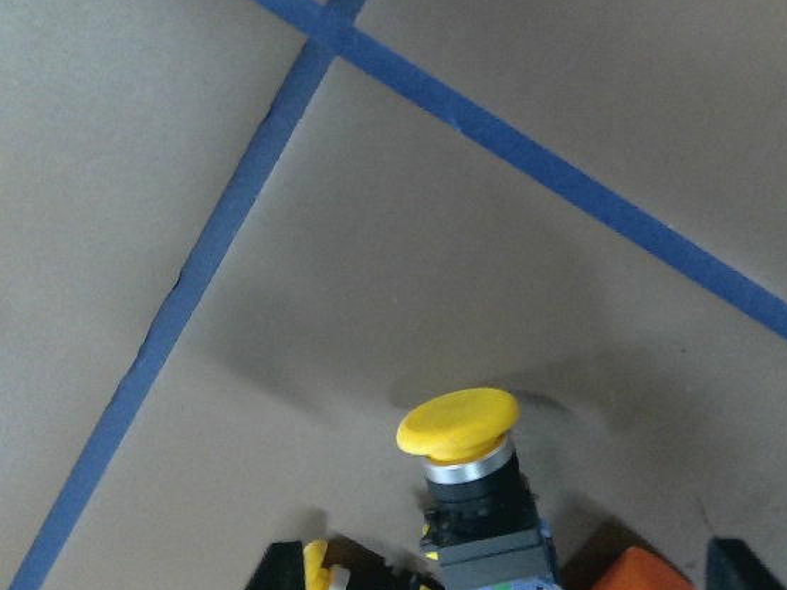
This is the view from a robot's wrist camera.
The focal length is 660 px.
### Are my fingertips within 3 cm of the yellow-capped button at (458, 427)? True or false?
false

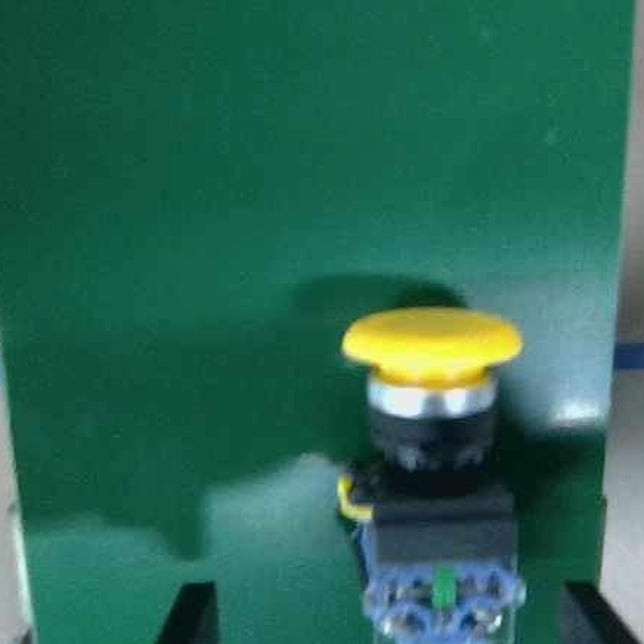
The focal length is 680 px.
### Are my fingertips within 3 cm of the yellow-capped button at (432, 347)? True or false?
false

